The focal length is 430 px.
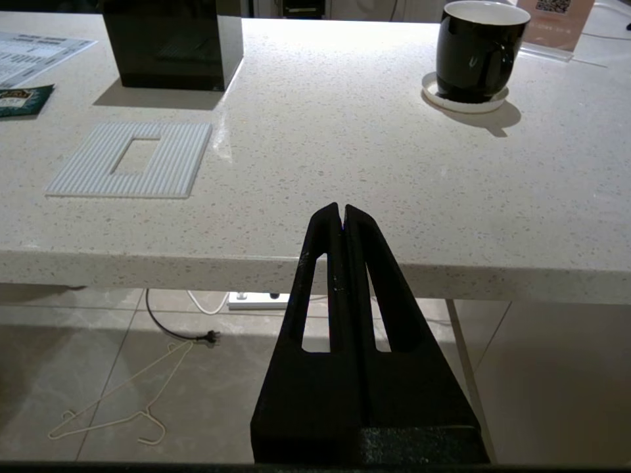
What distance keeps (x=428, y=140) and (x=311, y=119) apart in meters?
0.132

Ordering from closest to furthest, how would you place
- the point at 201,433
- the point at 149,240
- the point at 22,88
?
1. the point at 149,240
2. the point at 22,88
3. the point at 201,433

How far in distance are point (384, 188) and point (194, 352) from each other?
100.3cm

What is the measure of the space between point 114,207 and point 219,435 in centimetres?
87.8

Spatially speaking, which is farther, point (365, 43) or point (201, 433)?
point (201, 433)

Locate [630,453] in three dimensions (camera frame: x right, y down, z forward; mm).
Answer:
(437, 302, 601)

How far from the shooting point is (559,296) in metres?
0.346

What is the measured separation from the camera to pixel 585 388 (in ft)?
2.255

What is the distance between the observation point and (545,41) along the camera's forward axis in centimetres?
67.7

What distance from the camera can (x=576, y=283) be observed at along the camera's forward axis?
1.105 ft

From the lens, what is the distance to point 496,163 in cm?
43.6

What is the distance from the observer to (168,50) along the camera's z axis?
0.508 meters

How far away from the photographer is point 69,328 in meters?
1.271

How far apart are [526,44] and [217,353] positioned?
40.88 inches

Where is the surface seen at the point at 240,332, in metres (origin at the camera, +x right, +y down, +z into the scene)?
(-0.227, 0.288, 1.281)

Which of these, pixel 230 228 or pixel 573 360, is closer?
pixel 230 228

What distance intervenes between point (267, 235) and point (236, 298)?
3.480 feet

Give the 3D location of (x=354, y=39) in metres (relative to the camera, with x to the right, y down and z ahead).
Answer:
(0.062, -0.318, 0.701)

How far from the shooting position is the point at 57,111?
489 millimetres

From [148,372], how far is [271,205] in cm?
100.0

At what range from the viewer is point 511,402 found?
924 mm

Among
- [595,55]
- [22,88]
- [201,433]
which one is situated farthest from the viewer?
[201,433]

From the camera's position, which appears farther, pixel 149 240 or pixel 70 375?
pixel 70 375
